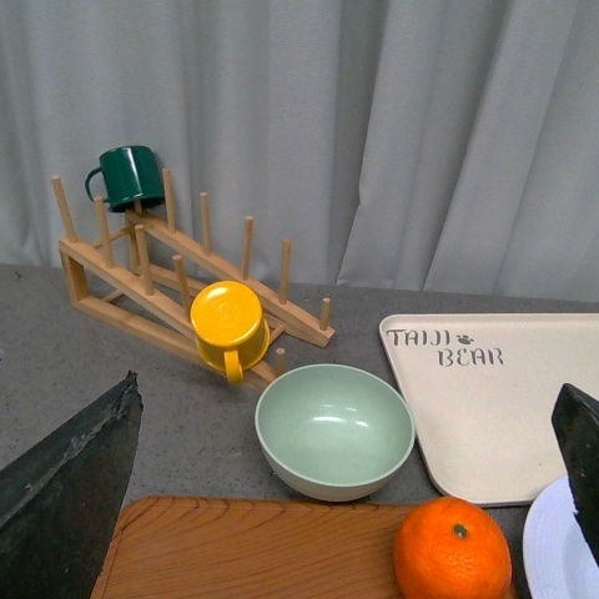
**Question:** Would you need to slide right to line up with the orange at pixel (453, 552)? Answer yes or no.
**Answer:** Yes.

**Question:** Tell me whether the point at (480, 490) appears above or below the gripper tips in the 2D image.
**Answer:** Below.

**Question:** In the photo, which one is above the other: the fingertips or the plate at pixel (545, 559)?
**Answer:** The fingertips.

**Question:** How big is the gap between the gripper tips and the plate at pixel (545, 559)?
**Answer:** 35.0 centimeters.

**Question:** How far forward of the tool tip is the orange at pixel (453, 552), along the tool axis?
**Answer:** 11.1 centimeters.

